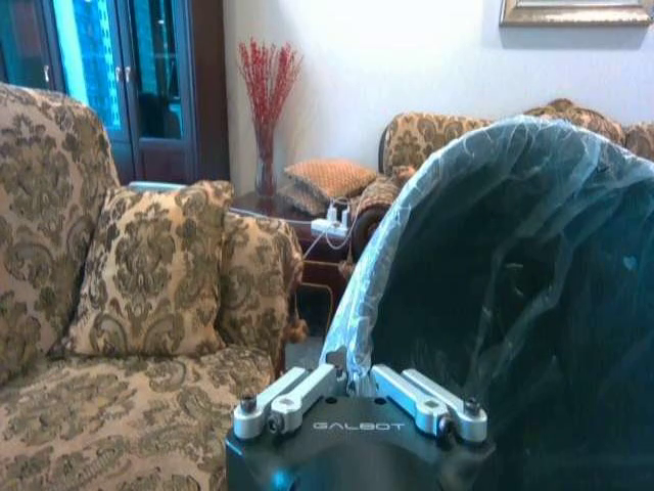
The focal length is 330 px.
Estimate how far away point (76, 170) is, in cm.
100.1
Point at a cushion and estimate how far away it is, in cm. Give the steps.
Location: (148, 297)
Endpoints: (86, 263), (218, 271)
Apparent size = sqrt((218 - 86)^2 + (271 - 263)^2) = 132 px
Physical size: about 38.0 cm
Distance from the camera = focal length * physical size / apparent size = 330 * 38.0 / 132 = 95.0 cm
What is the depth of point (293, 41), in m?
2.20
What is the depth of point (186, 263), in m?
0.89
